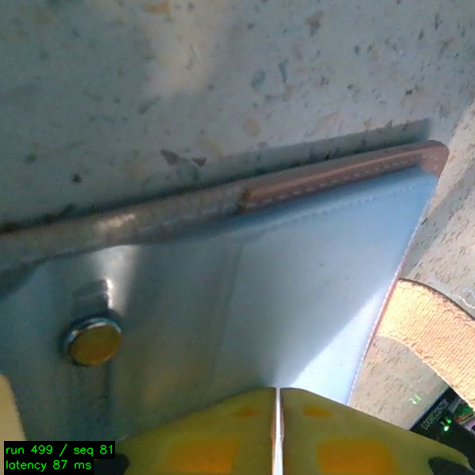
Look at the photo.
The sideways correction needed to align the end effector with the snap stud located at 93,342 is 2.2 cm to the left.
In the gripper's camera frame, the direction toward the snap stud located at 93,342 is up.
